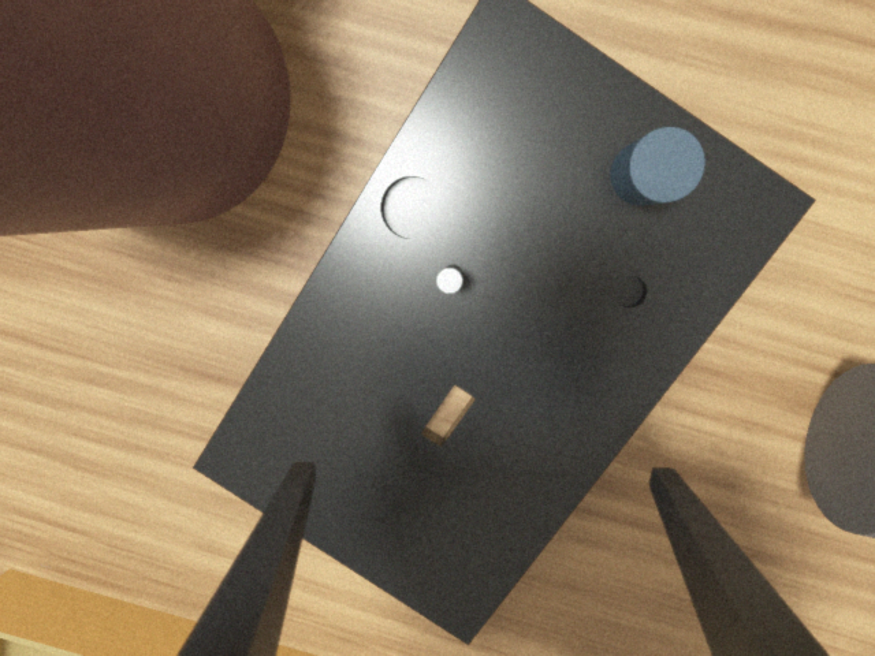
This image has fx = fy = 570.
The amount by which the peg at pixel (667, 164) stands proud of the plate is 2.1cm.
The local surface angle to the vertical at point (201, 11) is 2 deg.
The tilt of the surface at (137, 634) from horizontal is 90 deg.
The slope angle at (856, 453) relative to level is 90 deg.
